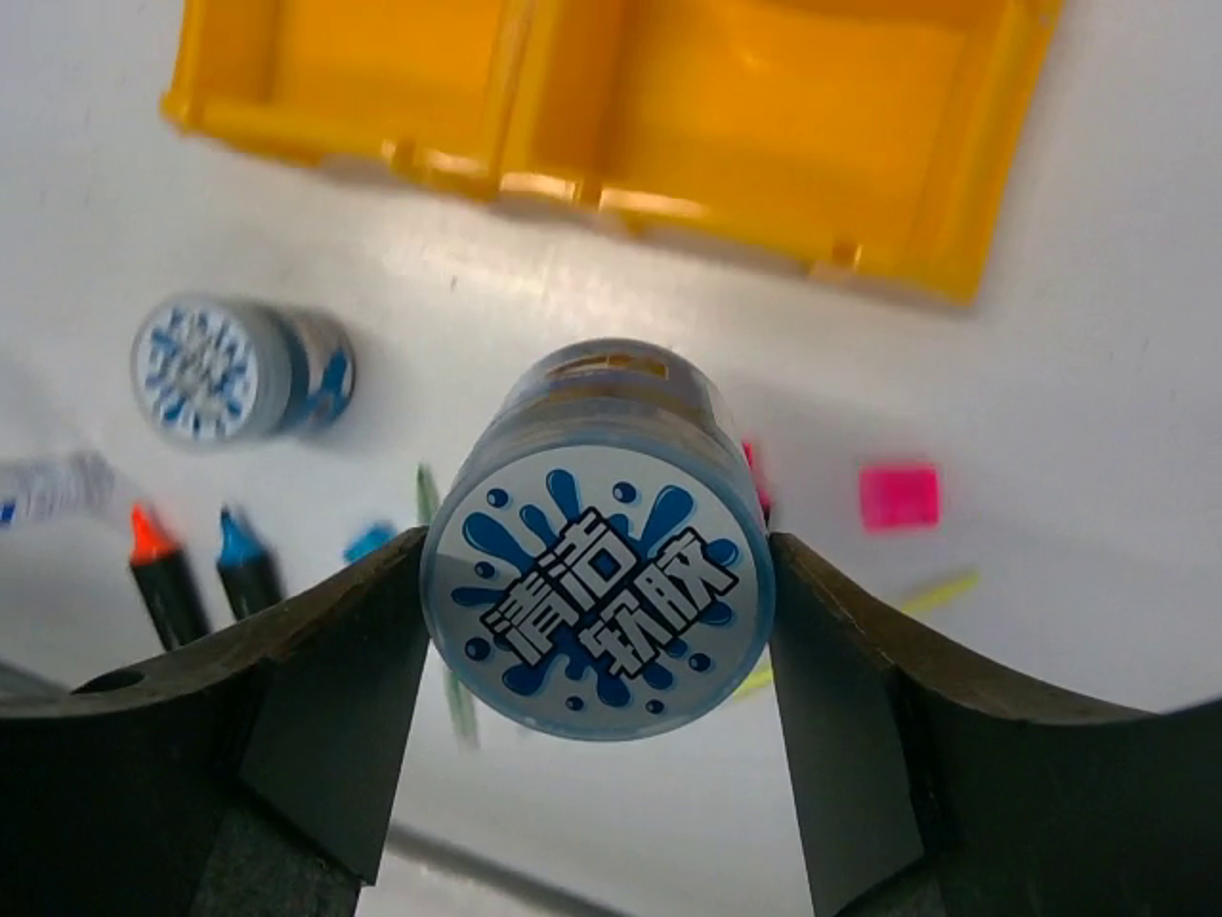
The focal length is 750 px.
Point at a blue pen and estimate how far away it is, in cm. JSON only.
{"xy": [243, 564], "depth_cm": 37.6}
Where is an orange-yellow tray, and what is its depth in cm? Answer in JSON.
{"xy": [837, 134], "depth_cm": 31.5}
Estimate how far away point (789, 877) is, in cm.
35.8
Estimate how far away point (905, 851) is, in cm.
7.2
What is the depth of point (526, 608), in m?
0.131
